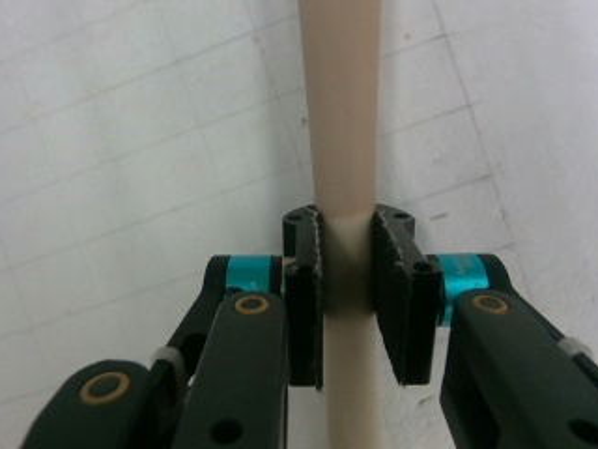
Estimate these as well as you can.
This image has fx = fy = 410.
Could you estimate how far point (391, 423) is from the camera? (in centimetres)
11.1 centimetres or so.

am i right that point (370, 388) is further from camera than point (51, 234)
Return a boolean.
false

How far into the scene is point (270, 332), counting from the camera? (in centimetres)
Looks like 6.1 centimetres.

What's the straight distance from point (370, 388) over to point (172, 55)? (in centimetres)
Estimated: 10.3 centimetres.

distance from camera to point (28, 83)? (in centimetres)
It's about 12.0 centimetres away.

